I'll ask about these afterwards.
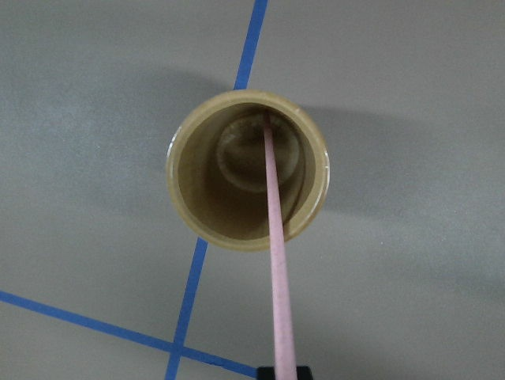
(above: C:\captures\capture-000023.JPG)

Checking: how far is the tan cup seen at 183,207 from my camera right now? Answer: around 0.188 m
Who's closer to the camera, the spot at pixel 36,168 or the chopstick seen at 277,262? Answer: the chopstick seen at 277,262
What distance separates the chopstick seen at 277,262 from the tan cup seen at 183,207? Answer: around 0.060 m
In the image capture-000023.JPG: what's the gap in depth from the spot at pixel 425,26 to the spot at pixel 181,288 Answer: around 0.046 m
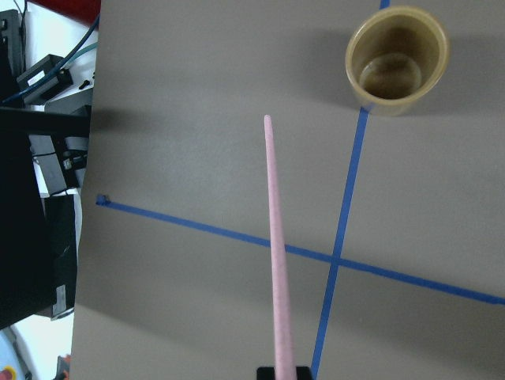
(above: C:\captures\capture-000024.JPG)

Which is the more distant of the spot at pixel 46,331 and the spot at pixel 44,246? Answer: the spot at pixel 46,331
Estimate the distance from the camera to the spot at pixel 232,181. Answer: around 0.497 m
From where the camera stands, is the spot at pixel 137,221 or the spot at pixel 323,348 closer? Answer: the spot at pixel 323,348
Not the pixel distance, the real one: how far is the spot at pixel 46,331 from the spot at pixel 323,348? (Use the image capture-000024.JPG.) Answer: around 0.621 m
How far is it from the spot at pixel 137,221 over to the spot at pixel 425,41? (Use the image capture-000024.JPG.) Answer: around 0.439 m
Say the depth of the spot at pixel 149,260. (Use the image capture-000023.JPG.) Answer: around 0.329 m
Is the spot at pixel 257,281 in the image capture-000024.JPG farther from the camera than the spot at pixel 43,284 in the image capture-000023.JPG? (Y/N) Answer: Y
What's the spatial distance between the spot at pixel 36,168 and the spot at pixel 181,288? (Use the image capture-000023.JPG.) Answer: around 0.169 m
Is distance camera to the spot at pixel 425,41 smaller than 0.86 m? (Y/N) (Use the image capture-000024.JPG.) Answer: Y
